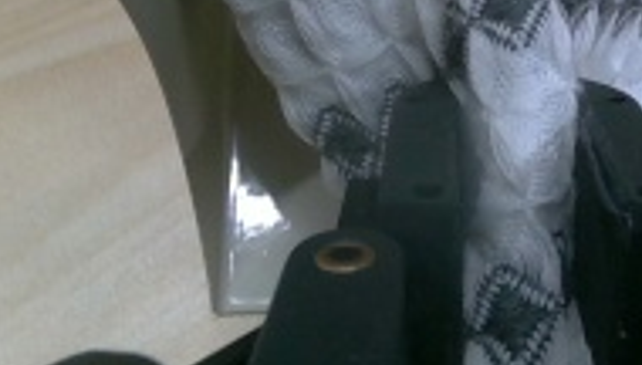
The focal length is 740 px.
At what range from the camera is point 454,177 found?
80 mm

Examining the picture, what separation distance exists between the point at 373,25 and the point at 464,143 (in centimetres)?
2.1

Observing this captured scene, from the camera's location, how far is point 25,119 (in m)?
0.16

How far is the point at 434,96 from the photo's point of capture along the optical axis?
9.5 centimetres

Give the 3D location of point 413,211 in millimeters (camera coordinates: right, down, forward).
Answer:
(10, 3, 76)

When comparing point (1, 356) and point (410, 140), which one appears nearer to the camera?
point (410, 140)

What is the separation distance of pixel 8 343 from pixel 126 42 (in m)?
0.06

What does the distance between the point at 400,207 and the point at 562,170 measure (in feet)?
0.08

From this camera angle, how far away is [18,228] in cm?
15.2

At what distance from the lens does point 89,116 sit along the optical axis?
0.519 feet

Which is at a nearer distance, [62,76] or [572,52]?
[572,52]

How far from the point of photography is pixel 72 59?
0.531 feet

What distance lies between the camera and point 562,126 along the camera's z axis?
0.288ft

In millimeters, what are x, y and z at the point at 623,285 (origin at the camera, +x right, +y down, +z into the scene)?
(31, 11, 74)

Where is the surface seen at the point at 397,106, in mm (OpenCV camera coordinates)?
(10, -10, 95)

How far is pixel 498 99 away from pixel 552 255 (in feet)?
0.07

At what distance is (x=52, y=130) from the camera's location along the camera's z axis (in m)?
0.16

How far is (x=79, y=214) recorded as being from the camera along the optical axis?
15.2 cm

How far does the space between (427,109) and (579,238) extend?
0.081ft

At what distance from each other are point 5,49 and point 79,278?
0.05 metres

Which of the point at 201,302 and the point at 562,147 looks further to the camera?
the point at 201,302
